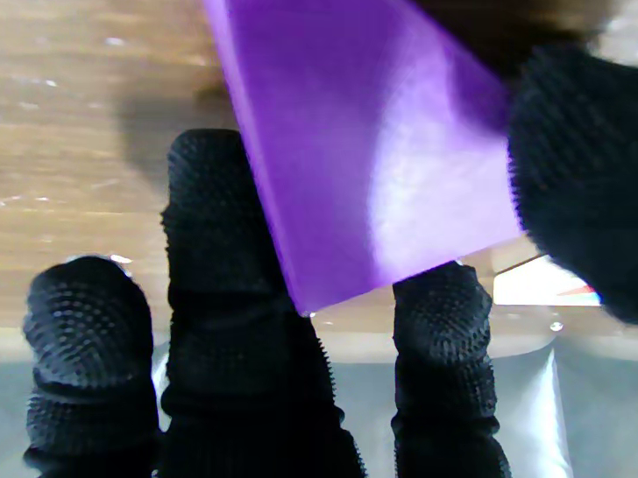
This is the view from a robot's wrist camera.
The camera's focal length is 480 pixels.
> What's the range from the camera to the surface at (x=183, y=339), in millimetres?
~86 millimetres
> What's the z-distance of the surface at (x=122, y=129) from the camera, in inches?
~3.3 inches
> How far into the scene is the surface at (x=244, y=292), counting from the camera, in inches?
~3.4 inches
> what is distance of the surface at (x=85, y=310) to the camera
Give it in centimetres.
~7.7 centimetres
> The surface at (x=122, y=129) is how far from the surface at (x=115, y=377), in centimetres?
~4.5 centimetres
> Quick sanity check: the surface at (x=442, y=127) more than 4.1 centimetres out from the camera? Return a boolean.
true
